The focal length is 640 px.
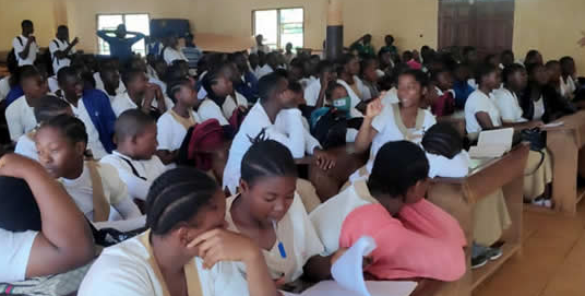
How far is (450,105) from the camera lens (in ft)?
20.5

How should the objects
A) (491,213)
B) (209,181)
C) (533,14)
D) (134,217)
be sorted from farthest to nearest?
(533,14)
(491,213)
(134,217)
(209,181)

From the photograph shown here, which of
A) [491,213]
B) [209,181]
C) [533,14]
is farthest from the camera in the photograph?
[533,14]

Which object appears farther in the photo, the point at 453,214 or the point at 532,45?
the point at 532,45

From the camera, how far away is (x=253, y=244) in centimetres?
150

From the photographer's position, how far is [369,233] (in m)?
2.01

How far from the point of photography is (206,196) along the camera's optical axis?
148 cm

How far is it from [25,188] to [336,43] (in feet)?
24.5

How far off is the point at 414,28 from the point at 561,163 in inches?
341

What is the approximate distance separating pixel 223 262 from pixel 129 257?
0.25 meters

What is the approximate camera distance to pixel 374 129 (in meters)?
3.88

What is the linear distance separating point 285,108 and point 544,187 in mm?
2507

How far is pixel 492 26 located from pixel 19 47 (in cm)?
874

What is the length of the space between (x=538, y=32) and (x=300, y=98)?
937 cm

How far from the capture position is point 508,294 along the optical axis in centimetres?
378

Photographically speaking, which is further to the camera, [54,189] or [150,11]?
[150,11]

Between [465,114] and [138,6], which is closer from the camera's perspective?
[465,114]

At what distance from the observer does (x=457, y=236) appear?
2.24m

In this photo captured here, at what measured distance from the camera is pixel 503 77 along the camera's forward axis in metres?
5.87

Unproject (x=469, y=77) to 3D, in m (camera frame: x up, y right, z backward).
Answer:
(0.79, 1.97, -7.31)

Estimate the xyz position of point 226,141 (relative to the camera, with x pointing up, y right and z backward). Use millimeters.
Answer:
(45, -457, -4413)

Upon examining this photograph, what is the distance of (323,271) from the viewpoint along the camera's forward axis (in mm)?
2015

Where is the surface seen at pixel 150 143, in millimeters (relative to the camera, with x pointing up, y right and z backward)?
(21, -682, -3037)
